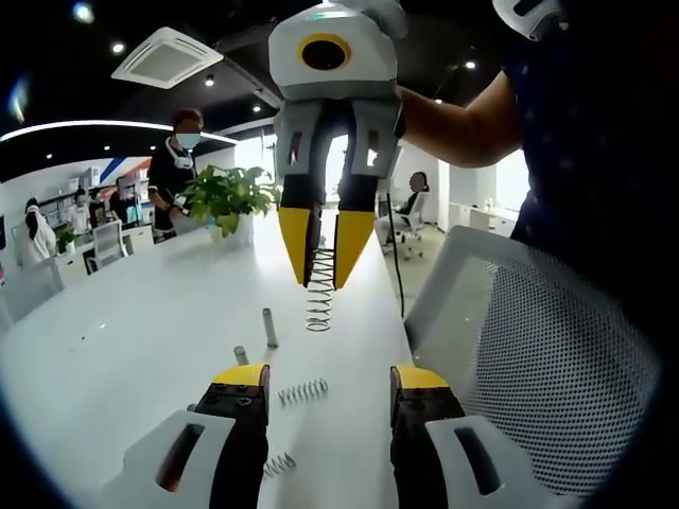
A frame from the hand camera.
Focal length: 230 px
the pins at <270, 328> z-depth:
0.274m
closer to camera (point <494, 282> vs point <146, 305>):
Point <494, 282>
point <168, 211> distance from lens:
1.111m
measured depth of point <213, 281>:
0.505m
